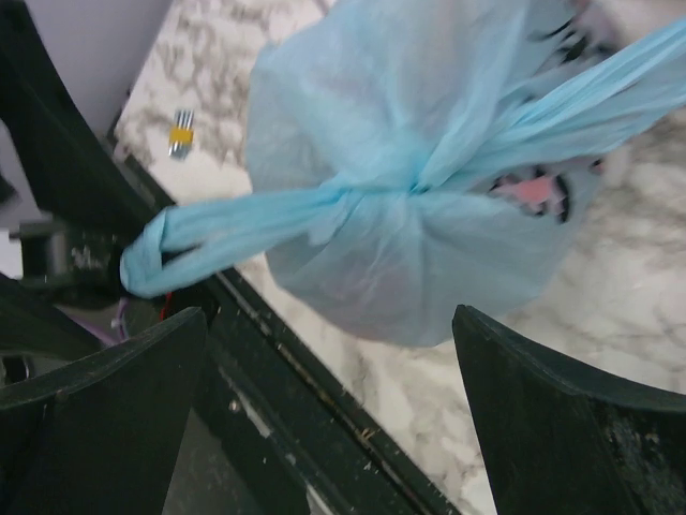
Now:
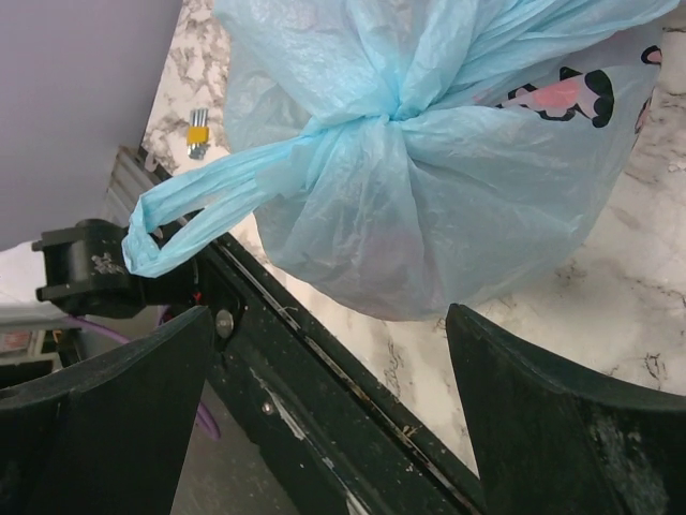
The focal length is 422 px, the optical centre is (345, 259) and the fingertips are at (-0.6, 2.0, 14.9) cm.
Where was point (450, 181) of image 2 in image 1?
[451, 250]
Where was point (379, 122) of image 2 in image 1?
[402, 198]
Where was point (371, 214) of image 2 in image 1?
[385, 267]
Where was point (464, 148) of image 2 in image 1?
[465, 227]
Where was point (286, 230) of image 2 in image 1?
[299, 261]
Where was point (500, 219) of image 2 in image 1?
[484, 284]
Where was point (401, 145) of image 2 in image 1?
[418, 218]
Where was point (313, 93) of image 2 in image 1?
[348, 161]
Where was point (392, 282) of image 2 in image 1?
[391, 320]
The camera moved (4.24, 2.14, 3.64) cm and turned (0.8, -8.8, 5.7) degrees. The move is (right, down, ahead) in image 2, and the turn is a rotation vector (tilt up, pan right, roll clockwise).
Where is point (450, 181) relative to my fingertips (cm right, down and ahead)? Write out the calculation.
Match in image 1: (451, 250)
Lens distortion: small
Without the rotation = (451, 250) rotated by (-0.8, 8.8, -5.7) degrees = (522, 241)
Shift in x = 522 - 450 = 72 px
Pixels from centre = 522 - 345 = 177 px
Depth = (focal length * move right - pixels from centre * move ahead) / shift = (422 * 4.24 - 177 * 3.64) / 72 = (1789.28 - 644.28) / 72 = 1145 / 72 = 15.9 cm
Right of the camera = (x - centre x) * depth / focal length = (450 - 345) * 15.9 / 422 = 4.0 cm
Down from the camera = (y - centre y) * depth / focal length = (181 - 259) * 15.9 / 422 = -2.9 cm
Offset = (right, down, depth) - fingertips = (4.0, -2.9, 15.9) - (-0.6, 2.0, 14.9) = (4.6, -4.9, 1.0) cm
Between the fingers? no
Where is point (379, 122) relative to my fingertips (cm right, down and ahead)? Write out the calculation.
Match in image 1: (402, 198)
Lens distortion: small
Without the rotation = (402, 198) rotated by (-0.8, 8.8, -5.7) degrees = (463, 193)
Shift in x = 463 - 379 = 84 px
Pixels from centre = 463 - 345 = 118 px
Depth = (focal length * move right - pixels from centre * move ahead) / shift = (422 * 4.24 - 118 * 3.64) / 84 = (1789.28 - 429.52) / 84 = 1359.76 / 84 = 16.2 cm
Right of the camera = (x - centre x) * depth / focal length = (379 - 345) * 16.2 / 422 = 1.3 cm
Down from the camera = (y - centre y) * depth / focal length = (122 - 259) * 16.2 / 422 = -5.3 cm
Offset = (right, down, depth) - fingertips = (1.3, -5.3, 16.2) - (-0.6, 2.0, 14.9) = (1.9, -7.3, 1.3) cm
Between the fingers? no
